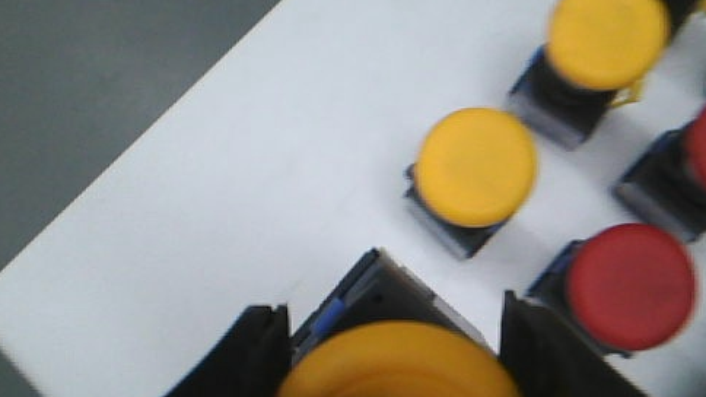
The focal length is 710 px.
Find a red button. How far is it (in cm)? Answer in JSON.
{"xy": [632, 276], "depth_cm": 21.5}
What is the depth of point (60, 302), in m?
0.290
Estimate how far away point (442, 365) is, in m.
0.100
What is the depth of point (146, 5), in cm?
112.5
